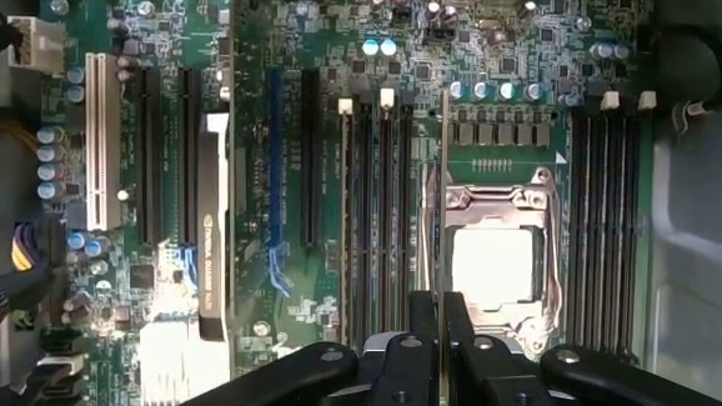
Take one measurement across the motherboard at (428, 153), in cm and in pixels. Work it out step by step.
Physical size ≈ 31.2 cm
Edges: (57, 215), (648, 117)
Apparent size = √((648 − 57)² + (215 − 117)²) = 599 px
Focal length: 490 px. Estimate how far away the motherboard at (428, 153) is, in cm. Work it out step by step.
Distance = focal length × physical size ÷ apparent size = 490 × 31.2 ÷ 599 = 25.5 cm
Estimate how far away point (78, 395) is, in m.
0.251
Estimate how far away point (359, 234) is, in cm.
25.7
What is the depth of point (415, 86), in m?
0.259
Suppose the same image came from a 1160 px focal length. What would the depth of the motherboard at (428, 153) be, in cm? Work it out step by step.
Distance = focal length × physical size ÷ apparent size = 1160 × 31.2 ÷ 599 = 60.4 cm
